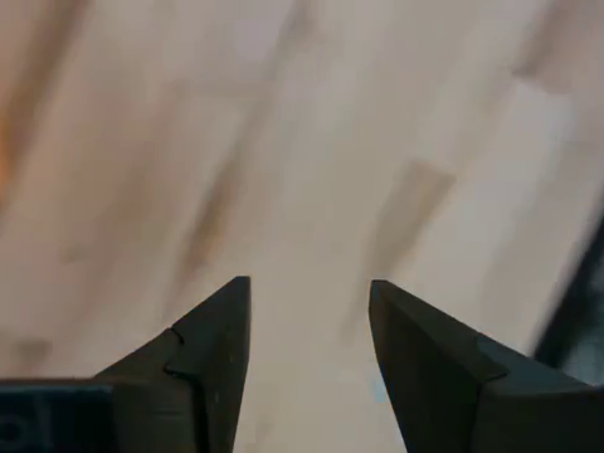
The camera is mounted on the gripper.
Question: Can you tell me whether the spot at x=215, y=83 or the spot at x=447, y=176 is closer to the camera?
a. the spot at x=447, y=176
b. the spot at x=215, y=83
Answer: b

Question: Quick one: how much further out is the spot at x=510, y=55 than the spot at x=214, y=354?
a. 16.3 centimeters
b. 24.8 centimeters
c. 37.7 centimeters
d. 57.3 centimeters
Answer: a

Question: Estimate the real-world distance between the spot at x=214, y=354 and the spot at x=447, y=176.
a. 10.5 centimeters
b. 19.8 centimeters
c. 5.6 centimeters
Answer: b

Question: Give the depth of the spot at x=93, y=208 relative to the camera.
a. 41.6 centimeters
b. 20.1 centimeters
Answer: b

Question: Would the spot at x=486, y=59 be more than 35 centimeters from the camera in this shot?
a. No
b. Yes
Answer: a

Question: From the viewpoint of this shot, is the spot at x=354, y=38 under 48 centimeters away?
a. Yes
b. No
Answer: a

